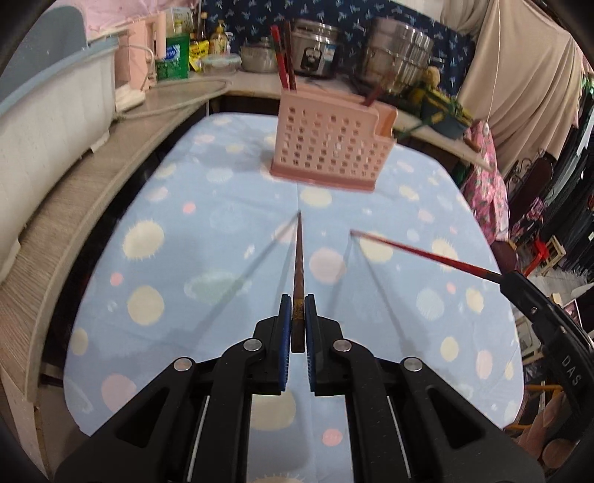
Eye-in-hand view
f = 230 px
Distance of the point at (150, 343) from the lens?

Roughly 17.9 cm from the viewpoint.

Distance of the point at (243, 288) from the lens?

Roughly 24.0 cm from the viewpoint.

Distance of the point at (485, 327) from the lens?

Roughly 24.8 cm from the viewpoint.

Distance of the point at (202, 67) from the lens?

Roughly 60.5 cm from the viewpoint.

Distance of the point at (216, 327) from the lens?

Roughly 20.8 cm from the viewpoint.

